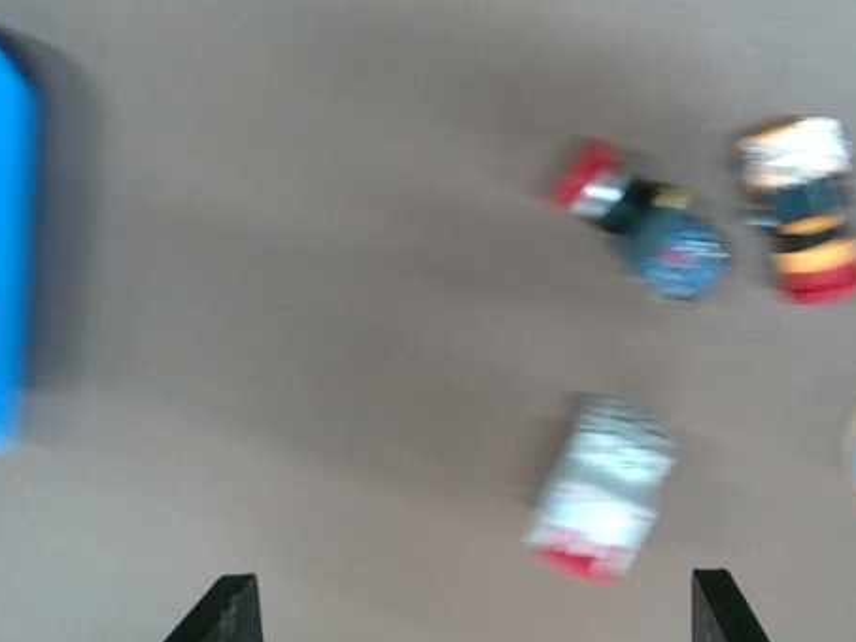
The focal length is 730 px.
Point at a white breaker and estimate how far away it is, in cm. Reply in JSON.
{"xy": [605, 488], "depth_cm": 33.8}
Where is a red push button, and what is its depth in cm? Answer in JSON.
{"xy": [643, 227], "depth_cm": 32.4}
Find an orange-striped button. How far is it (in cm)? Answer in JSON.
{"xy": [804, 210], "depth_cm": 30.9}
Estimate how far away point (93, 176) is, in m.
0.41
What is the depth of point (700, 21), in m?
0.32
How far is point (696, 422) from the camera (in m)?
0.38
